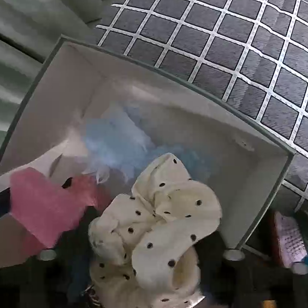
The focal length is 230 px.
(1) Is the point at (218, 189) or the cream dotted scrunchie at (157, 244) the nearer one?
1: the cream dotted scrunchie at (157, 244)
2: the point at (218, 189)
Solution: 1: the cream dotted scrunchie at (157, 244)
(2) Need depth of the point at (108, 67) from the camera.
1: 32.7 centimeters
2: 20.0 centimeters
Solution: 2: 20.0 centimeters
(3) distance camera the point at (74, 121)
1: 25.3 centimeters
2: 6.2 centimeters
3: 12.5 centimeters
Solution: 1: 25.3 centimeters
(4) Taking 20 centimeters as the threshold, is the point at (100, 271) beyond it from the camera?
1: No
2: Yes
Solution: 1: No
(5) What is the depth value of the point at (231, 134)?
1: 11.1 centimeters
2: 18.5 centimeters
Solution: 2: 18.5 centimeters
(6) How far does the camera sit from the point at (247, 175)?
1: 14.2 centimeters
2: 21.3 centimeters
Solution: 2: 21.3 centimeters
